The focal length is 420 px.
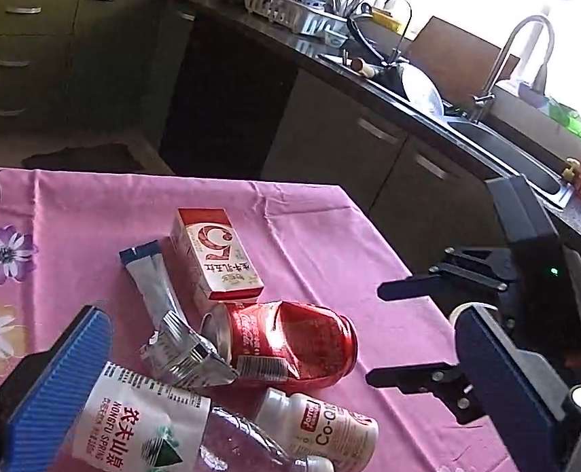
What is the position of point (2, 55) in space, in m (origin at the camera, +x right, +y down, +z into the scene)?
(-1.128, -0.676, 1.233)

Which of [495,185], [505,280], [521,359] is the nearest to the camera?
[521,359]

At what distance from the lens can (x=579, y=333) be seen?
21.7 cm

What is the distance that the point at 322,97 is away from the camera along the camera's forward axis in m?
1.123

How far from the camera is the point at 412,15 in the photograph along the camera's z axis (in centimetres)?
147.9

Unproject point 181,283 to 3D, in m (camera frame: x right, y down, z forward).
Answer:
(-0.100, 0.045, 0.379)

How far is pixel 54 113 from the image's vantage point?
156.4 centimetres

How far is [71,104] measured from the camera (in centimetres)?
159.0

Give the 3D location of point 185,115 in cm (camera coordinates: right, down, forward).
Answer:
(-42.5, -48.0, 159.9)

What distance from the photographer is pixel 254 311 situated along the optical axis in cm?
30.1

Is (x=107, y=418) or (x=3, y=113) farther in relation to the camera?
(x=3, y=113)

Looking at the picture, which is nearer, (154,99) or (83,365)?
(83,365)

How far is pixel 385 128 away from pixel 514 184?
2.643 feet

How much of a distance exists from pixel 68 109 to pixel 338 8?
124.8 centimetres

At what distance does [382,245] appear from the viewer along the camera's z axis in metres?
0.559

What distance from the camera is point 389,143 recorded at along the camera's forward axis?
101.3cm

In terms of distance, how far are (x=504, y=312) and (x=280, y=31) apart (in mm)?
1347

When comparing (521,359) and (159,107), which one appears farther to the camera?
(159,107)

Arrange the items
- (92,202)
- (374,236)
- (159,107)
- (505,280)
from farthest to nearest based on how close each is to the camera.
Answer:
(159,107)
(374,236)
(92,202)
(505,280)

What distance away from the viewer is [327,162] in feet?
3.817

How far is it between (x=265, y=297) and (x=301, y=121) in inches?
34.72

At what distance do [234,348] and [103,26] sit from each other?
1691mm

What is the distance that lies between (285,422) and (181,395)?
0.071m
